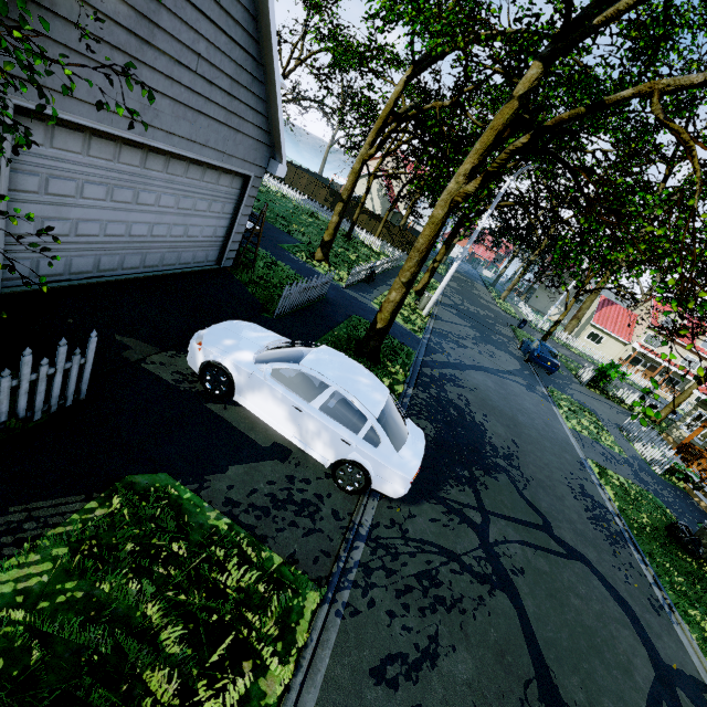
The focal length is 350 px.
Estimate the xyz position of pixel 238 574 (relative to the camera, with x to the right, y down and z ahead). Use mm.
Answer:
(-1270, 2436, 3889)

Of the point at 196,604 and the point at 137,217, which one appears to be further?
the point at 137,217

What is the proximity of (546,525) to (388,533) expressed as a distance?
4.51 m

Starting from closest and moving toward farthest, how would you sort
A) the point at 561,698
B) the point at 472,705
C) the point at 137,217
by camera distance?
1. the point at 472,705
2. the point at 561,698
3. the point at 137,217

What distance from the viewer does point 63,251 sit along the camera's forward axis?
5566 mm

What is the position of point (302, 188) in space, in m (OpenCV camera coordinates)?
(-6.16, -19.81, 42.41)

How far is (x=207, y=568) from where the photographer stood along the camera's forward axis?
3.88 meters

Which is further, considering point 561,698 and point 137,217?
point 137,217

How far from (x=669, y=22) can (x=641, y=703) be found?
734 inches

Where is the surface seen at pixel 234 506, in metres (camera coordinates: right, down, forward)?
(-1.56, 2.01, 4.65)

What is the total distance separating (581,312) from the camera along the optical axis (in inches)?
1671

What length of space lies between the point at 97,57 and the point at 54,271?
3084 mm

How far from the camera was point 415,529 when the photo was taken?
596cm

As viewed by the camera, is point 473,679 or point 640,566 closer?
point 473,679

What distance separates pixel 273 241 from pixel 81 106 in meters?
11.8

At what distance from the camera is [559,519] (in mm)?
8391

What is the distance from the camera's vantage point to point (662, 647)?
6406 millimetres

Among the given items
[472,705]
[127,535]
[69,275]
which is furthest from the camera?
[69,275]

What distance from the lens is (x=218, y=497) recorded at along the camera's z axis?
4637 millimetres

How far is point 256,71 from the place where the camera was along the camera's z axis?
690 cm

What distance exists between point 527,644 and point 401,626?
2.15m

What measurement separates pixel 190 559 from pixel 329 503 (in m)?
2.19

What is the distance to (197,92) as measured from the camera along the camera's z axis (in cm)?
600
